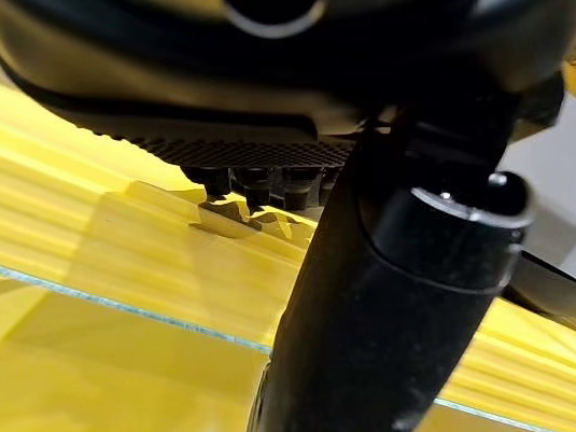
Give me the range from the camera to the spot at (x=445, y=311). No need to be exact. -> 6cm.
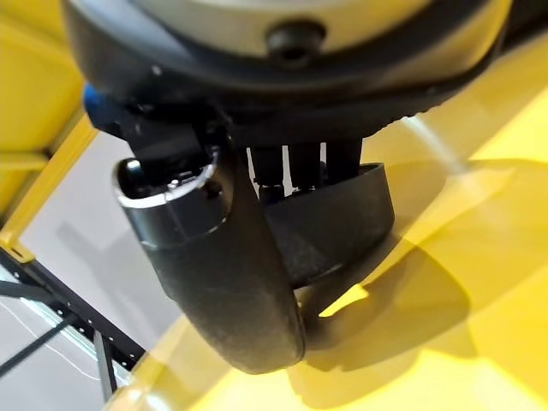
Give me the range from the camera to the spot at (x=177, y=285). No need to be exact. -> 6cm.
